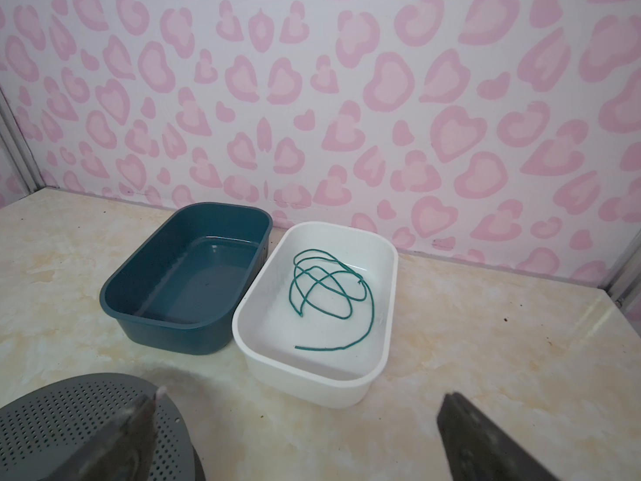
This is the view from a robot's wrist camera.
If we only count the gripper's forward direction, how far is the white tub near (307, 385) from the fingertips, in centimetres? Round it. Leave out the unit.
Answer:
13
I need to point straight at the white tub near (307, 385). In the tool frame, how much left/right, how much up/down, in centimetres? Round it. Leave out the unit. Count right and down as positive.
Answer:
[1, 15]
